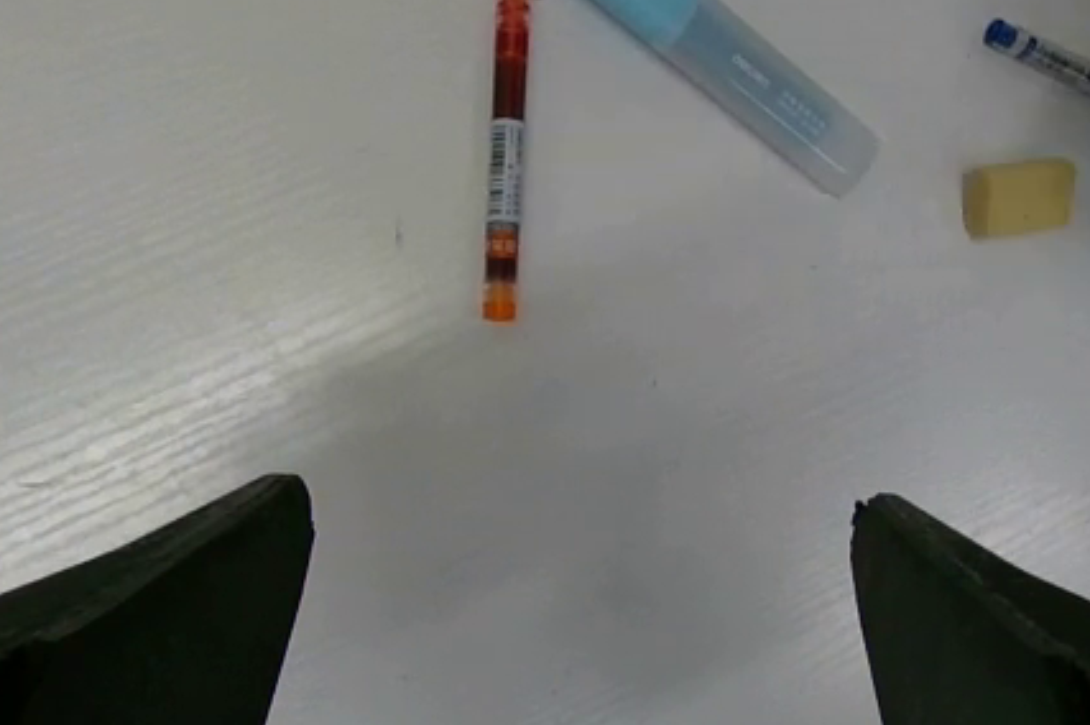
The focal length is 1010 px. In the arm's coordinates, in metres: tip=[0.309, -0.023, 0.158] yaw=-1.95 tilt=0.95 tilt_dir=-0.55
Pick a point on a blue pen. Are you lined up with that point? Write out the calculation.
Blue pen: at (1070, 70)
Going straight down, the gripper lands at: (473, 477)
Error right in the picture ≈ 0.198 m
Error up in the picture ≈ 0.139 m
Picture right, in the arm's axes = (cos(yaw), sin(yaw)) = (cos(-1.95), sin(-1.95)) = (-0.370, -0.929)
Picture up, in the arm's axes = (-sin(yaw), cos(yaw)) = (0.929, -0.370)
Move = error right · picture right + error up · picture up = 0.198 · (-0.370, -0.929) + 0.139 · (0.929, -0.370) = (0.056, -0.235) m
New position = tip + move = (0.309, -0.023) + (0.056, -0.235) = (0.365, -0.258) m
Distance to move = √(0.056² + (-0.235)²) = 0.242 m
Lined up (within 0.02 m)? 0.242 ≥ 0.02, so no
